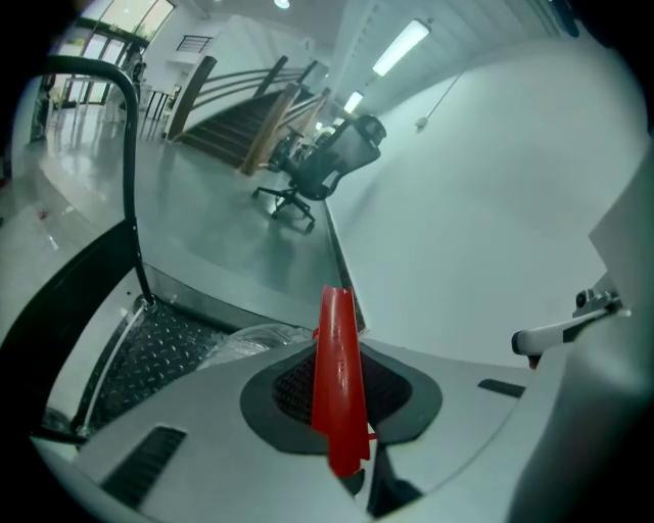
Please report how much more distance separates the camera from the spot at column 328, row 190 than from the spot at column 199, row 315.
[A] 52.7 inches [B] 27.7 inches

[B] 27.7 inches

What's the depth to the spot at column 429, row 264?
[A] 73.6 inches [B] 20.4 inches [C] 38.7 inches

[B] 20.4 inches

Tell me the distance between the camera and the spot at column 240, row 191.
[A] 9.8 inches [B] 98.1 inches [C] 21.1 inches [D] 45.5 inches

[D] 45.5 inches

Next: the spot at column 378, row 256 or the spot at column 314, row 244, which is closer to the camera?
[A] the spot at column 378, row 256 [B] the spot at column 314, row 244

[A] the spot at column 378, row 256

